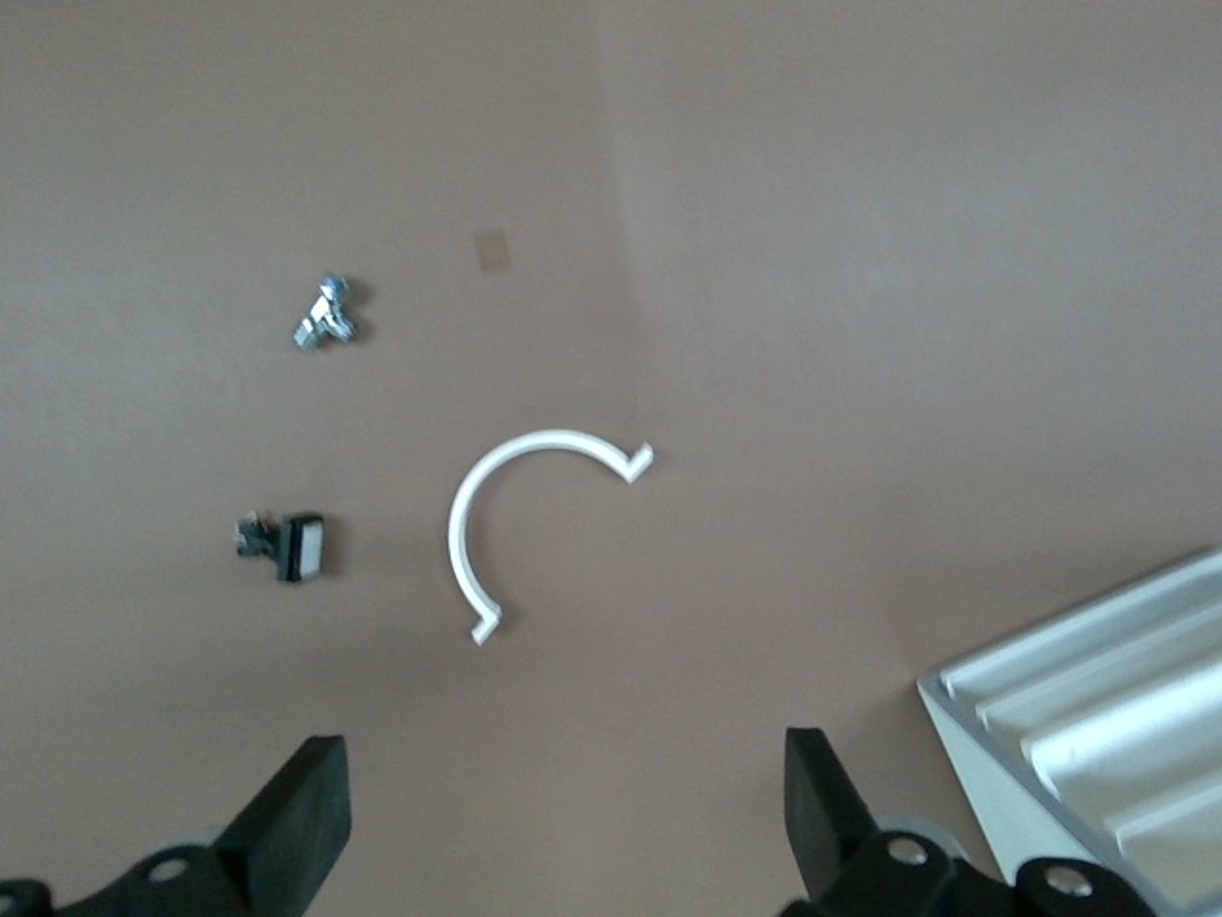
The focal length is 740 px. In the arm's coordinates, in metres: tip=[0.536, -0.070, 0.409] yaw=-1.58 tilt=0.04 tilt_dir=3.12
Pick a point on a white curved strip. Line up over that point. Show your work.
White curved strip: pixel (569, 440)
Spot straight below the gripper: (604, 478)
Offset right in the picture ~ -0.025 m
Offset up in the picture ~ 0.031 m
Picture right, in the arm's axes = (cos(yaw), sin(yaw)) = (cos(-1.58), sin(-1.58)) = (-0.009, -1.000)
Picture up, in the arm's axes = (-sin(yaw), cos(yaw)) = (1.000, -0.009)
Move = offset right * picture right + offset up * picture up = -0.025 * (-0.009, -1.000) + 0.031 * (1.000, -0.009) = (0.031, 0.025) m
Goal = tip + move = (0.536, -0.070) + (0.031, 0.025) = (0.567, -0.045) m
Length of the move = sqrt(0.031**2 + 0.025**2) = 0.040 m
Lined up already (within 0.02 m)? 0.040 >= 0.02, so no
